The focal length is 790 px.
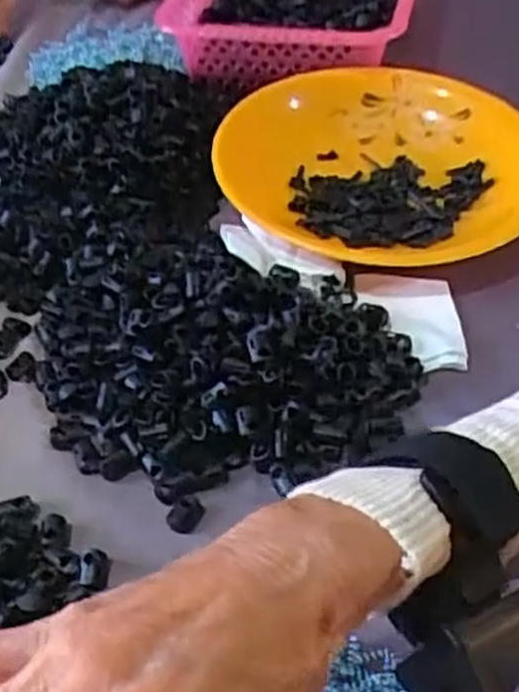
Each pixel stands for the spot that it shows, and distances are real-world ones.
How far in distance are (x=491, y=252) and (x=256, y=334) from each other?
0.584ft

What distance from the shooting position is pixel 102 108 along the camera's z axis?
0.638m

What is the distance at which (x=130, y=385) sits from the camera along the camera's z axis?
483 millimetres

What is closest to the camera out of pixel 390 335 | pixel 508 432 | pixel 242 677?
pixel 242 677

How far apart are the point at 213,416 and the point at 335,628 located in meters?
0.230

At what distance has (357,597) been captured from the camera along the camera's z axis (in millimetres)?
233

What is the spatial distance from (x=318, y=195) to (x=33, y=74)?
0.373m

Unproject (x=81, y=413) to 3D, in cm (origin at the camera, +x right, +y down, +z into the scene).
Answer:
(-10.9, 4.1, 47.3)

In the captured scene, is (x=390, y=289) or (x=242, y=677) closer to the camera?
(x=242, y=677)

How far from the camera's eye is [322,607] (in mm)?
227

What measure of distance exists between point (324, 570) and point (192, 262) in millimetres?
325

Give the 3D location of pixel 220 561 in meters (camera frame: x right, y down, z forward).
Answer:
(-0.012, 0.066, 0.235)

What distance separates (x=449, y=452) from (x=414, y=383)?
8.18 inches

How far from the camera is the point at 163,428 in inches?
17.75

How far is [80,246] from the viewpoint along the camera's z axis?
0.567m

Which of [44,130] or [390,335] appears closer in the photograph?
[390,335]

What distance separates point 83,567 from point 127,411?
0.335 ft

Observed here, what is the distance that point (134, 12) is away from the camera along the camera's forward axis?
34.87 inches

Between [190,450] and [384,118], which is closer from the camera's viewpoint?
[190,450]

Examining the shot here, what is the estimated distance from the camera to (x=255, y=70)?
28.14 inches

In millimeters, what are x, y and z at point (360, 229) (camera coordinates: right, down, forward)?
(73, -84, 588)

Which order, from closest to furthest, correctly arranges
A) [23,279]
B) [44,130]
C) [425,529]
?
1. [425,529]
2. [23,279]
3. [44,130]

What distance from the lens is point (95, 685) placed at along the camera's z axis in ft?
0.637
